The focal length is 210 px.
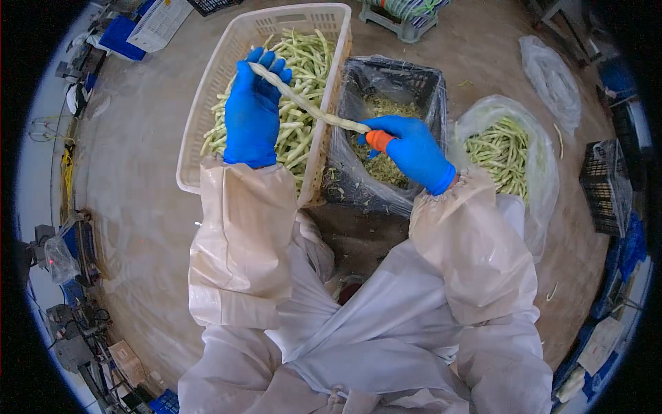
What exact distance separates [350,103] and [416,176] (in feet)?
1.174

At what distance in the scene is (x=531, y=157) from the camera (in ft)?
1.529

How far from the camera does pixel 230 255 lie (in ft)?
0.760

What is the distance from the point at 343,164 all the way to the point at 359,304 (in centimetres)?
31.3

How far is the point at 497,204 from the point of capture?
11.04 inches

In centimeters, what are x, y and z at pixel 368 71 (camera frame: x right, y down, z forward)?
(9.0, -39.0, 50.2)

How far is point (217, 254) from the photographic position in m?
0.225

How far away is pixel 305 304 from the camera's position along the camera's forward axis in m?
0.367

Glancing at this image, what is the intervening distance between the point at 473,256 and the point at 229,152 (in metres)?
0.326

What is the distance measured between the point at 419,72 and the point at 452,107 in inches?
10.85

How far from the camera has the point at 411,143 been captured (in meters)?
0.240

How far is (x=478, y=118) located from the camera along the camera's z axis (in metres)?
0.556

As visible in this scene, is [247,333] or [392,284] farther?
[392,284]

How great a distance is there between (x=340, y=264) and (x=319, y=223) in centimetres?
16.3

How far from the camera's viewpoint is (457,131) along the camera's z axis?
23.24 inches

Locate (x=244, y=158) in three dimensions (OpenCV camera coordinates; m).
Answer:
(-0.101, -0.055, 0.209)

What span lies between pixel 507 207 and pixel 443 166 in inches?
6.83

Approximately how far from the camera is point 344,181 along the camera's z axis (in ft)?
1.634

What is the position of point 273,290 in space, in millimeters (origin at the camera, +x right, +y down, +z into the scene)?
(-88, 112, 266)
